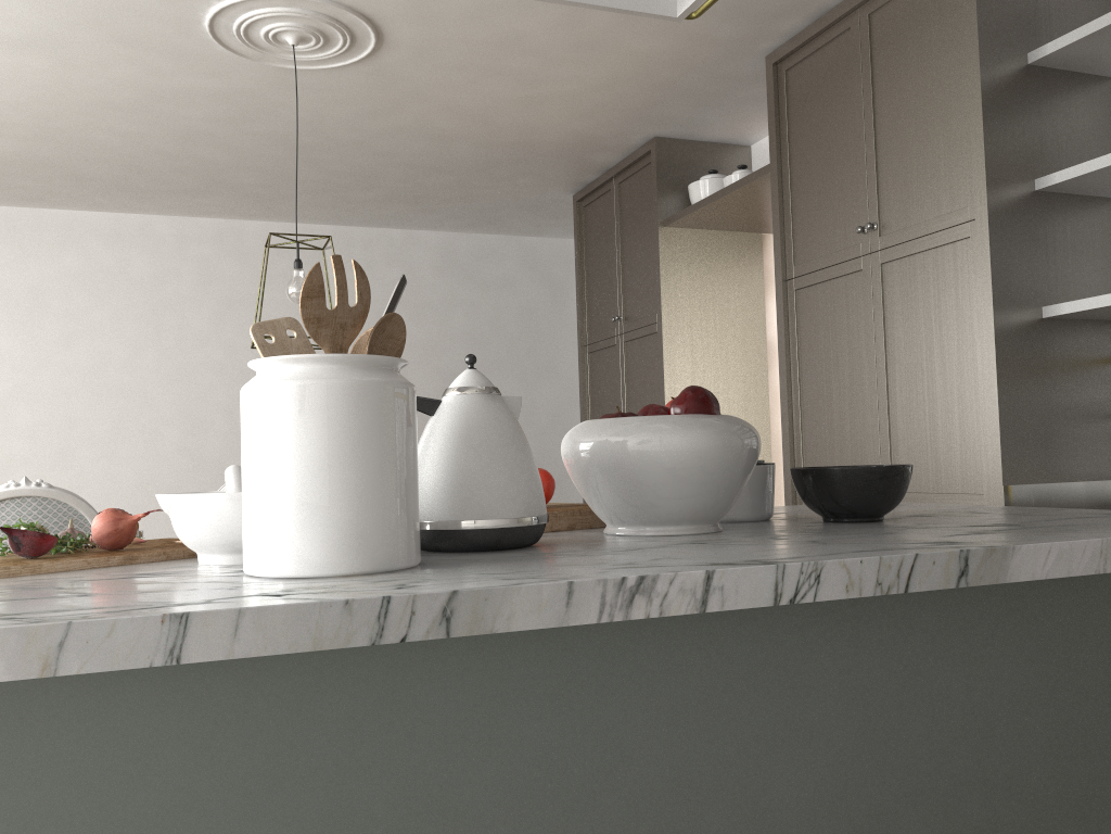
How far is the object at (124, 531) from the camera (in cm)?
114.5
